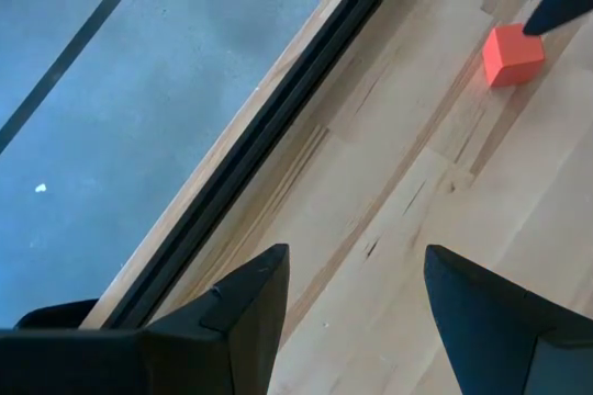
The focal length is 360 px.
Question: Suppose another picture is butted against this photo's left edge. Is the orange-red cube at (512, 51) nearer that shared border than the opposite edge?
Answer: no

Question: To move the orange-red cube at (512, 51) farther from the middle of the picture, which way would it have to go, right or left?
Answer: right

